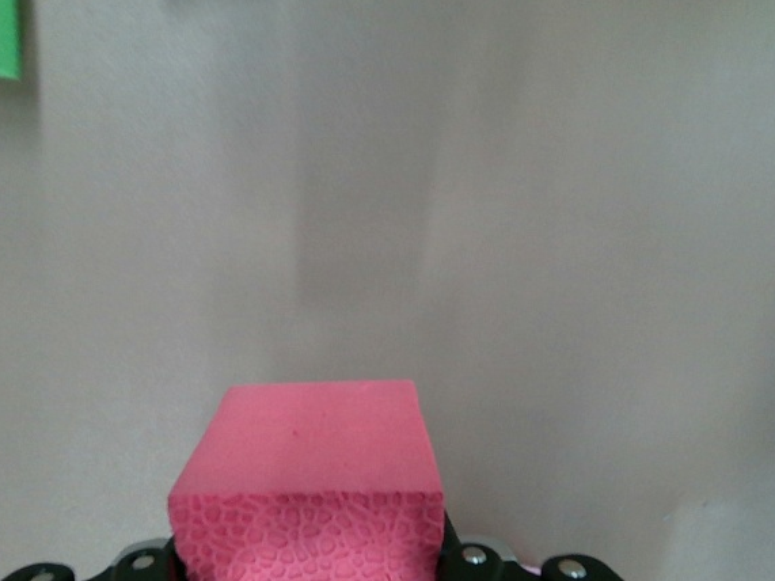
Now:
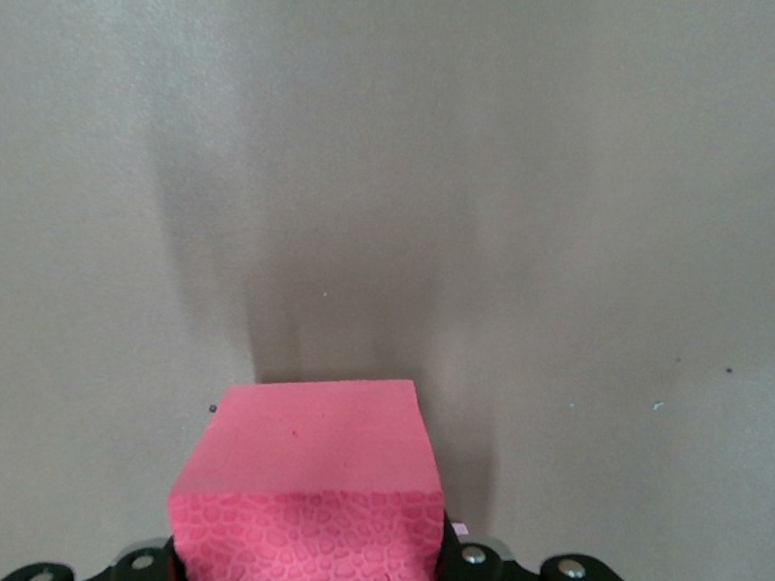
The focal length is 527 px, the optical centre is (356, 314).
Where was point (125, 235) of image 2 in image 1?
[418, 373]
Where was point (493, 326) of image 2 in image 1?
[595, 459]
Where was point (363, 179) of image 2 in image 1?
[554, 368]
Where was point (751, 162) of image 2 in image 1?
[742, 395]
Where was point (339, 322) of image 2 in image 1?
[517, 443]
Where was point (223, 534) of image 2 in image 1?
moved
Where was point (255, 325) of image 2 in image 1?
[471, 437]
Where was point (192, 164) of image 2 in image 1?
[469, 342]
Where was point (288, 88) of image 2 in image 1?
[532, 313]
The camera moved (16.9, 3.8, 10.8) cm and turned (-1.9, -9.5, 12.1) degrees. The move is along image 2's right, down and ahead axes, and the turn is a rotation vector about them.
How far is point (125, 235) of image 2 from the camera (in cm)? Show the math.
Match in image 1: (418, 373)
Lens distortion: small
Corrected for the turn = (418, 373) rotated by (1.9, 9.5, -12.1) degrees = (518, 333)
Shift in x = 518 − 125 = 393 px
Pixels from centre = 518 − 356 = 162 px
Depth = (focal length × move right − pixels from centre × move ahead) / shift = (527 × 16.9 − 162 × 10.8) / 393 = (8906.3 − 1749.6) / 393 = 7156.7 / 393 = 18.2 cm
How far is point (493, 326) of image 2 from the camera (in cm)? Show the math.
Match in image 1: (595, 459)
Lens distortion: small
Corrected for the turn = (595, 459) rotated by (1.9, 9.5, -12.1) degrees = (734, 386)
Shift in x = 734 − 493 = 241 px
Pixels from centre = 734 − 356 = 378 px
Depth = (focal length × move right − pixels from centre × move ahead) / shift = (527 × 16.9 − 378 × 10.8) / 241 = (8906.3 − 4082.4) / 241 = 4823.9 / 241 = 20.0 cm
